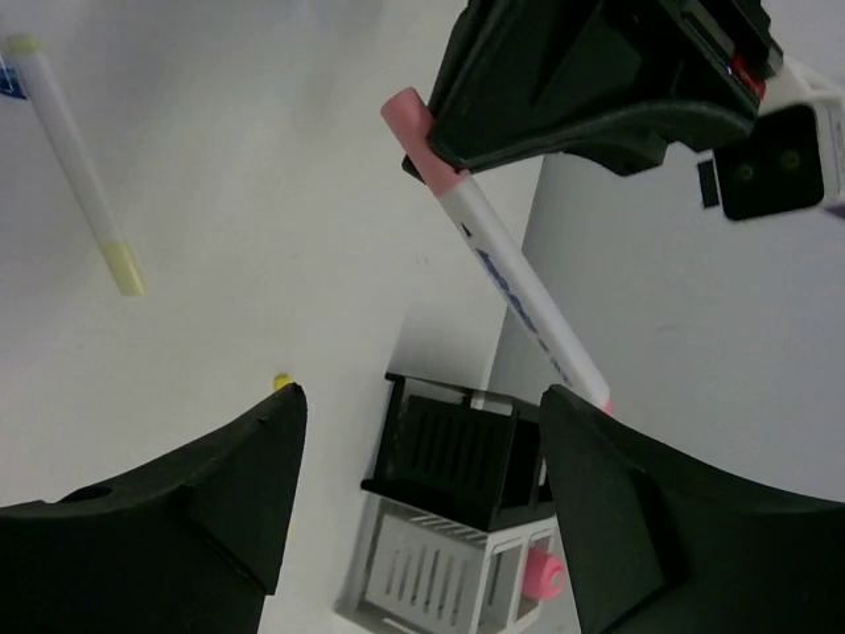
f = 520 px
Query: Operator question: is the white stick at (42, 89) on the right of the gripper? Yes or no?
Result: No.
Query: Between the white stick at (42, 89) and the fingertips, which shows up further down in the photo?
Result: The fingertips.
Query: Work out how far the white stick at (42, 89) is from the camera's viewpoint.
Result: 235 mm.
